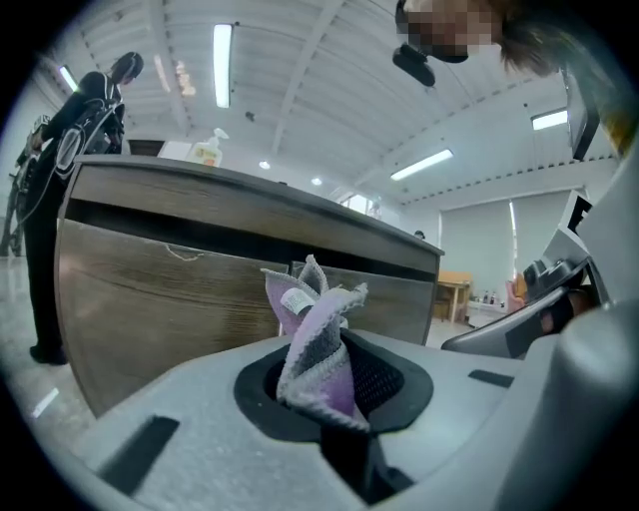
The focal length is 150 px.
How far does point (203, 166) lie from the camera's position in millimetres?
132

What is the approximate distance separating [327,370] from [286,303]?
5.3cm

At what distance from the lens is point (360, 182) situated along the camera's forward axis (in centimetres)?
330.7

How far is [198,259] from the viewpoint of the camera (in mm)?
140

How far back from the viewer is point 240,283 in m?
0.162

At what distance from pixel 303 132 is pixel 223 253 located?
3053 millimetres

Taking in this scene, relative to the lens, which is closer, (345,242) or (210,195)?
(210,195)

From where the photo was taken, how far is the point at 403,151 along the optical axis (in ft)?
7.280

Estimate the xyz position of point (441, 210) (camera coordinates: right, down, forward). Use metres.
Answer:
(2.993, -1.183, 3.304)

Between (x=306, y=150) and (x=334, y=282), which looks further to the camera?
(x=306, y=150)

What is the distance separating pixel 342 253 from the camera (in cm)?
22.3

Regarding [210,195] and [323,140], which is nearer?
[210,195]

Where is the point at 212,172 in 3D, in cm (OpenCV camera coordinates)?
(-13.3, -9.7, 13.8)

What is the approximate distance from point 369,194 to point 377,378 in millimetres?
4260

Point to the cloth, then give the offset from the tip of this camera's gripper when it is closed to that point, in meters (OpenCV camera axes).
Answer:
(320, 343), offset (-0.011, -0.006, -0.035)

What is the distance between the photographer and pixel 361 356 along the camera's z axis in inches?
3.01

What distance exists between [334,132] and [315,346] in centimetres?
303.7

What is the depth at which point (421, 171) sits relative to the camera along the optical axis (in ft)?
8.744
